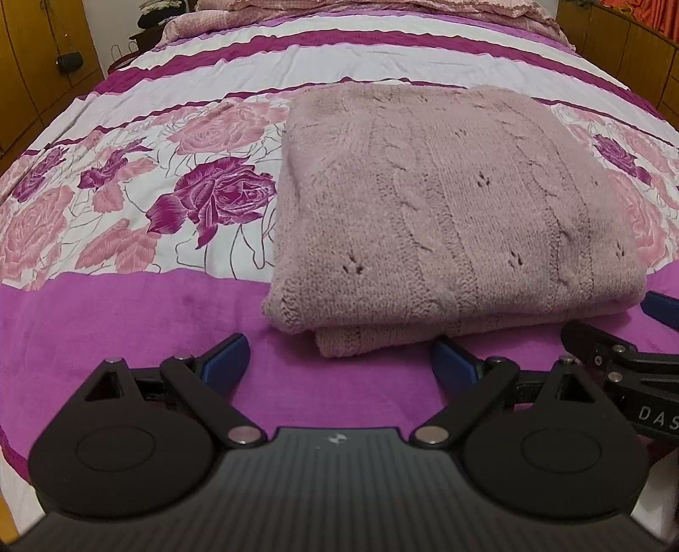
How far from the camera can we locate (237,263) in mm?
181

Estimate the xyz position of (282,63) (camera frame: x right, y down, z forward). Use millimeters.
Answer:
(-87, -311, 409)

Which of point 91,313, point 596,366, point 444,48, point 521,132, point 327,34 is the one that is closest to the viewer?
point 596,366

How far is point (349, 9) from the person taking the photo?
0.843 metres

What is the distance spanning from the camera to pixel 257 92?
1.124 feet

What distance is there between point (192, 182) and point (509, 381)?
248 mm

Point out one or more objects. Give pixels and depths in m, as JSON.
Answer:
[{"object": "folded sweater", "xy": [450, 212], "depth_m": 0.142}]

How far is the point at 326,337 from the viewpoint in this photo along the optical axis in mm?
137

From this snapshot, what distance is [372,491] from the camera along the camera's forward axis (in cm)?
4.5

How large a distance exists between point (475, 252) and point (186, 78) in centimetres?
56.5

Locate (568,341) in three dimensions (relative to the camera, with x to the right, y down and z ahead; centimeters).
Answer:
(11.9, 3.9, 13.2)

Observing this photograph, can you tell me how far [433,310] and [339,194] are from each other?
0.066 meters

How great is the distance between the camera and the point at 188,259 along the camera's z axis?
180 mm

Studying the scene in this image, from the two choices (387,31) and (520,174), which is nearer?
(520,174)

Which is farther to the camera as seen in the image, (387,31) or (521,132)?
(387,31)

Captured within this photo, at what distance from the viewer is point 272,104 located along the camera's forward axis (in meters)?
0.312

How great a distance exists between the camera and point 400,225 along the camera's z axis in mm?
139

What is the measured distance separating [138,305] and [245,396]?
82mm
